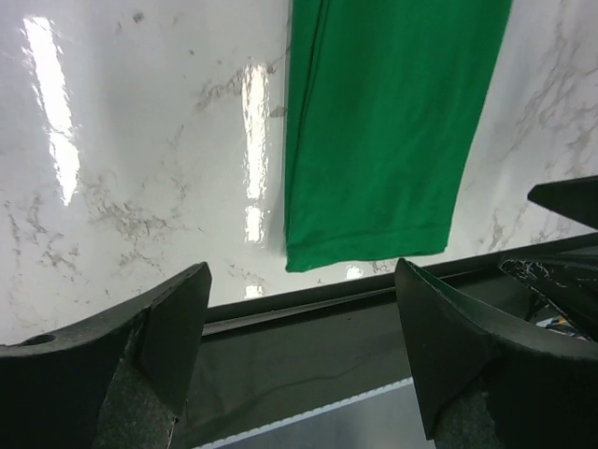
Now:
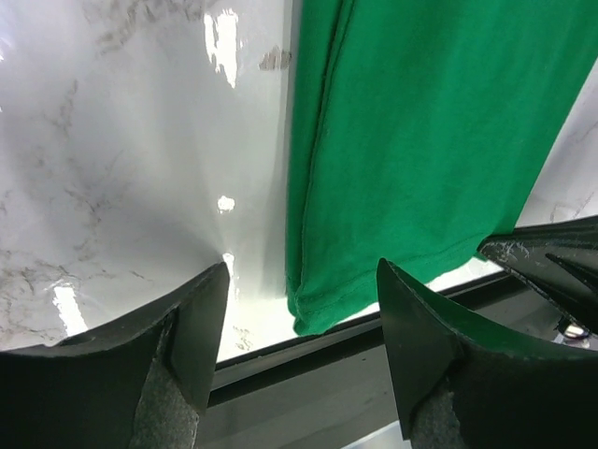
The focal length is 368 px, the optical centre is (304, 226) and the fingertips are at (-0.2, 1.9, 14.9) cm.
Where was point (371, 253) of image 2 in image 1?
[337, 225]
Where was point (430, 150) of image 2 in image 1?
[372, 160]
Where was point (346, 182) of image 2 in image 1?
[317, 178]
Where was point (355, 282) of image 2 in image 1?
[326, 243]
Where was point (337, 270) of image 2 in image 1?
[312, 232]
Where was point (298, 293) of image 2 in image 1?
[287, 243]
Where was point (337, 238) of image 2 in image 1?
[313, 211]
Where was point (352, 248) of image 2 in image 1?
[323, 220]
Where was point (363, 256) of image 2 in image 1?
[332, 227]
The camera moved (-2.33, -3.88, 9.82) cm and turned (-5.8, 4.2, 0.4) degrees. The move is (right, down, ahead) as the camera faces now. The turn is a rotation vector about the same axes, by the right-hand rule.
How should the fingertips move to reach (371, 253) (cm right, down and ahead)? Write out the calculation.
Same point in image 1: (337, 225)
Lens distortion: small
With the camera's turn undone = (337, 225) rotated by (5.8, -4.2, -0.4) degrees = (310, 188)
Disparity in y = 188 - 253 = -65 px
Pixels from centre = 188 - 226 = -38 px
Depth = (focal length × move down - pixels from centre × move ahead) / disparity = (368 × (-3.88) - (-38) × 9.82) / (-65) = (-1427.84 - (-373.16)) / (-65) = -1054.68 / (-65) = 16.2 cm
Right of the camera = (x - centre x) × depth / focal length = (371 - 304) × 16.2 / 368 = 2.9 cm
Down from the camera = (y - centre y) × depth / focal length = (253 - 226) × 16.2 / 368 = 1.2 cm
From the fingertips = (right, down, depth) - fingertips = (2.9, 1.2, 16.2) - (-0.2, 1.9, 14.9) = (3.1, -0.7, 1.3) cm
Between the fingers? maybe
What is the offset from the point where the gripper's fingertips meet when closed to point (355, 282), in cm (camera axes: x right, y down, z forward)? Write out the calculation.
Same point in image 1: (326, 243)
Lens distortion: small
With the camera's turn undone = (326, 243) rotated by (5.8, -4.2, -0.4) degrees = (299, 206)
Disparity in y = 206 - 282 = -76 px
Pixels from centre = 206 - 226 = -20 px
Depth = (focal length × move down - pixels from centre × move ahead) / disparity = (368 × (-3.88) - (-20) × 9.82) / (-76) = (-1427.84 - (-196.4)) / (-76) = -1231.44 / (-76) = 16.2 cm
Right of the camera = (x - centre x) × depth / focal length = (355 - 304) × 16.2 / 368 = 2.2 cm
Down from the camera = (y - centre y) × depth / focal length = (282 - 226) × 16.2 / 368 = 2.5 cm
From the fingertips = (right, down, depth) - fingertips = (2.2, 2.5, 16.2) - (-0.2, 1.9, 14.9) = (2.4, 0.6, 1.3) cm
Between the fingers? maybe
